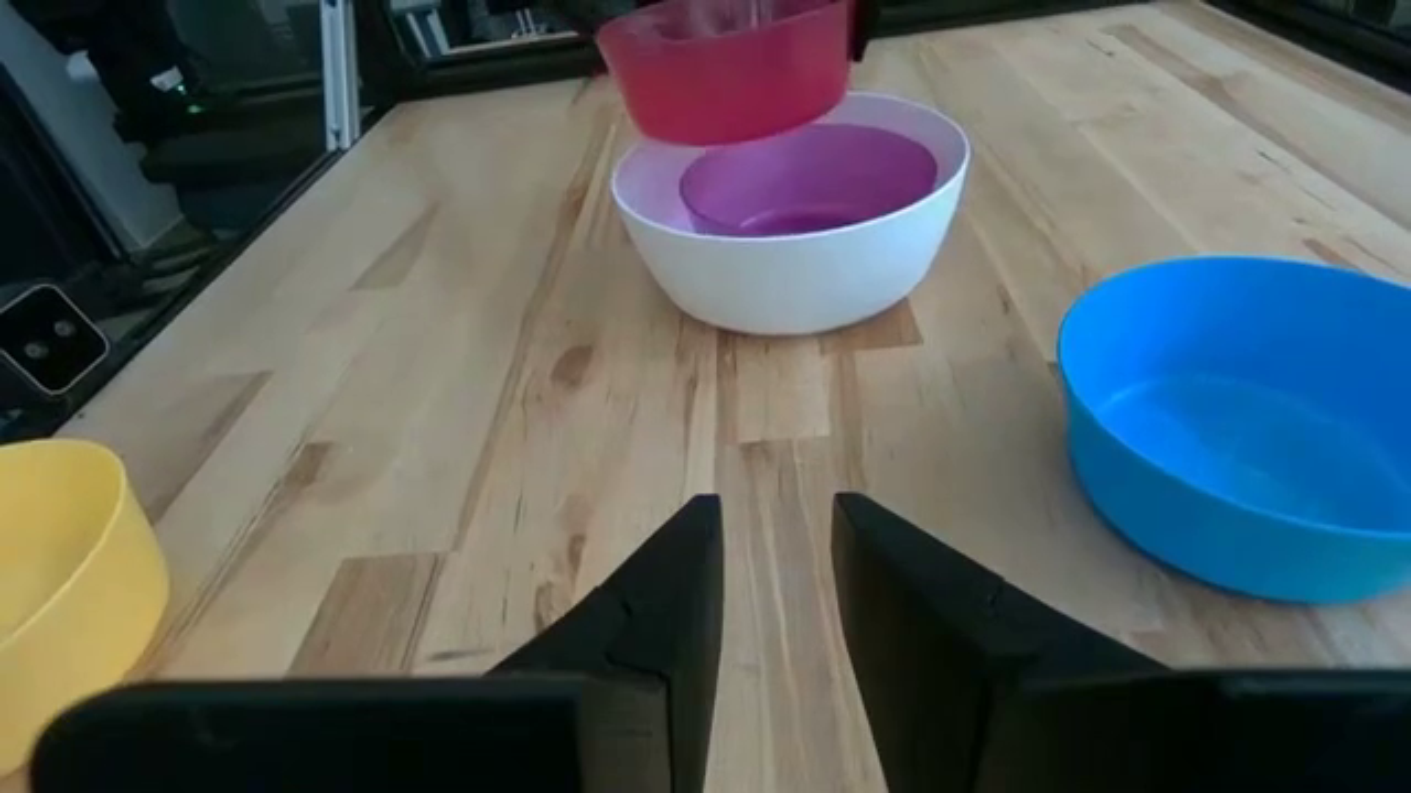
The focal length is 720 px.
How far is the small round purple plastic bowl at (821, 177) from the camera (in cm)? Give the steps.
Real span ≈ 12.4 cm
Edge pixels: (689, 210), (929, 150)
Apparent span = √((929 − 689)² + (210 − 150)²) = 247 px
Depth = focal length × real span ÷ apparent span = 720 × 12.4 ÷ 247 = 36.1 cm
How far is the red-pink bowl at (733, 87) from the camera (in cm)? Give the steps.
Real span ≈ 10.0 cm
Edge pixels: (611, 72), (847, 72)
Apparent span = 847 − 611 = 236 px
Depth = focal length × real span ÷ apparent span = 720 × 10.0 ÷ 236 = 30.5 cm
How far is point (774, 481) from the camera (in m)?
0.260
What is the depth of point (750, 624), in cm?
21.7
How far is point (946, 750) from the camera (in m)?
0.067
